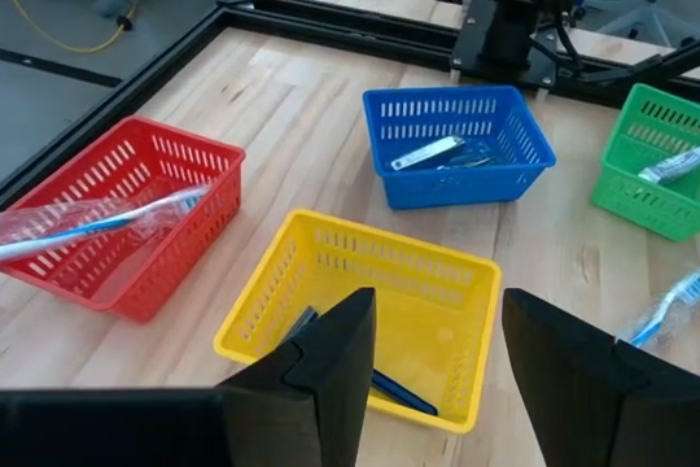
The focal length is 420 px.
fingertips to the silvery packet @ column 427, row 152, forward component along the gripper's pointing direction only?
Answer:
I'd say 12.8 inches.
